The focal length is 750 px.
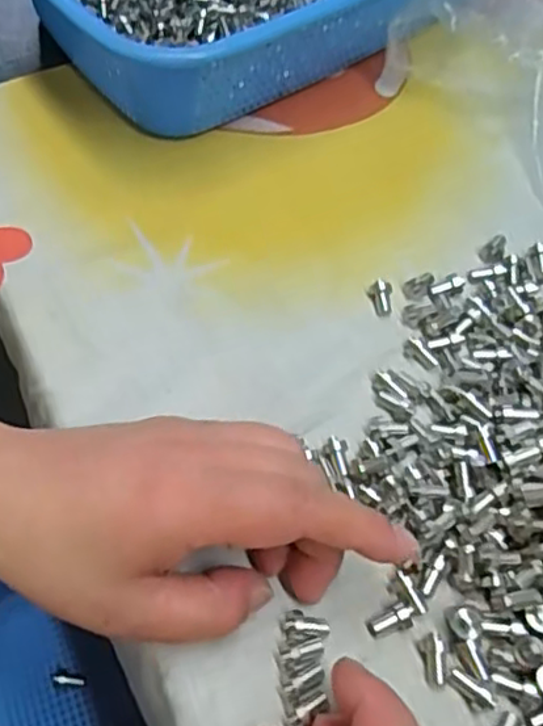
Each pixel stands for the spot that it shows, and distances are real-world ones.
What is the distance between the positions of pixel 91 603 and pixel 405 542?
0.103 m

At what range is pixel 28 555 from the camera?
244mm

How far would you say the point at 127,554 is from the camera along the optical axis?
24.1 centimetres

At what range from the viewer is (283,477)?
25.3 cm

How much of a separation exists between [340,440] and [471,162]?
179 mm

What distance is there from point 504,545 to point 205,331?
0.144 meters

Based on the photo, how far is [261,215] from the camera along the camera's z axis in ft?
1.232

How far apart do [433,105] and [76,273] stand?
8.57 inches

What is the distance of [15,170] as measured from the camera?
1.231ft

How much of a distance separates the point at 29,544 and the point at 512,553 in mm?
172

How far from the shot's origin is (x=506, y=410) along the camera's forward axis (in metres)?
0.323

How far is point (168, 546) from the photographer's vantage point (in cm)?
24.1

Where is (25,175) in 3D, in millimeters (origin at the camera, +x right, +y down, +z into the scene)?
(-130, -100, 374)

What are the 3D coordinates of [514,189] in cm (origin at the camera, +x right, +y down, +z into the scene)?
(11.8, -8.9, 39.3)

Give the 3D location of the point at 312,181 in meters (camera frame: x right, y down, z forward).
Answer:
(0.019, -0.096, 0.391)

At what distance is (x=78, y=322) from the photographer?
0.335 metres

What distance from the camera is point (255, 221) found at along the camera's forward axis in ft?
1.228
